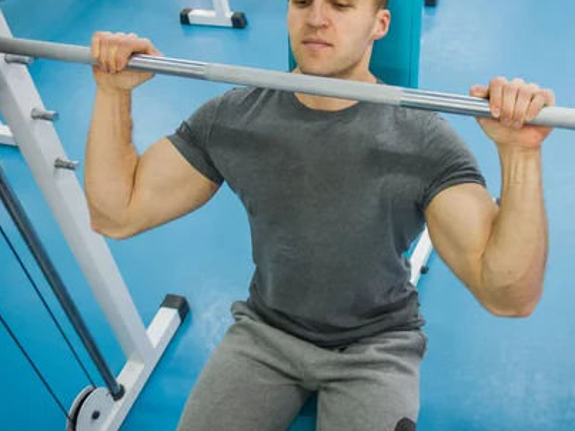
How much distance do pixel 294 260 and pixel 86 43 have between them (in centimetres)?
287

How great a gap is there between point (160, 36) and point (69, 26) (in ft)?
2.01

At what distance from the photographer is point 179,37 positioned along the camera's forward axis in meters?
3.81

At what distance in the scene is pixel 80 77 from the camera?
360cm

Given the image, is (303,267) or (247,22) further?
(247,22)

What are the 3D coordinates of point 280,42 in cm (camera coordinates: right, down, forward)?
(-4, -96, 365)

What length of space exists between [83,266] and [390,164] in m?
0.99

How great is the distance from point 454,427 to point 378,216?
36.9 inches

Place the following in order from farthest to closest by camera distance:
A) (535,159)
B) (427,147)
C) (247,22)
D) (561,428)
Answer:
(247,22) → (561,428) → (427,147) → (535,159)

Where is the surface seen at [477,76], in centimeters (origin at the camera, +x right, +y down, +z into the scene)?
(94, -69, 322)

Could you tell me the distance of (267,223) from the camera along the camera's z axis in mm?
1472

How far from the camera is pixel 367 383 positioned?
1.41 m

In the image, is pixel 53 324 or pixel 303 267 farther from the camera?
pixel 53 324

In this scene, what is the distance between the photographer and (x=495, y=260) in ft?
3.94

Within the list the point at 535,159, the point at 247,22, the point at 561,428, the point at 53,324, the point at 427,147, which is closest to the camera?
the point at 535,159

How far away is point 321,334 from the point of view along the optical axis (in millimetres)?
1514

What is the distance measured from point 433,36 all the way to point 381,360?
2541 millimetres

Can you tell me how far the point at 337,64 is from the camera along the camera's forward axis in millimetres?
1391

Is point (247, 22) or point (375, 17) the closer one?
point (375, 17)

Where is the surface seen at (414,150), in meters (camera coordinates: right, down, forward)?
(0.26, -0.13, 1.35)

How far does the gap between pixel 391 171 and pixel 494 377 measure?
104 cm

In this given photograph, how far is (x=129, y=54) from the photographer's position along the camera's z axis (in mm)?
1296

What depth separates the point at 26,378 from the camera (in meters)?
2.34
